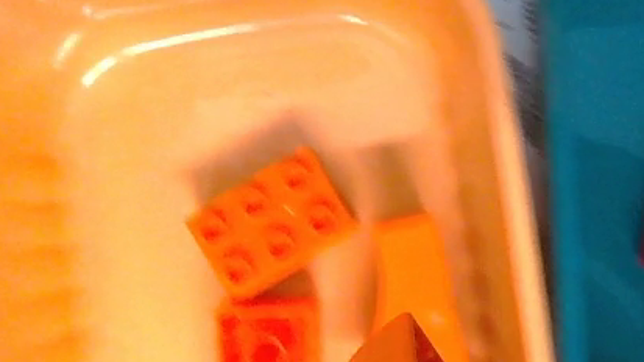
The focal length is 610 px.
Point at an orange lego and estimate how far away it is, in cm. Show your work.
Pixel: (267, 225)
Edge pixels: (210, 261), (332, 189)
Apparent size = sqrt((332 - 210)**2 + (261 - 189)**2) = 142 px
True size ~ 4.7 cm
Depth = focal length * true size / apparent size = 610 * 4.7 / 142 = 20.2 cm
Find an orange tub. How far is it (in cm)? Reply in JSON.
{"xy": [105, 74], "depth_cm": 21.7}
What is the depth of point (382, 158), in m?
0.220
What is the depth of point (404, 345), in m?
0.085
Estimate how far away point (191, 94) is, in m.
0.220
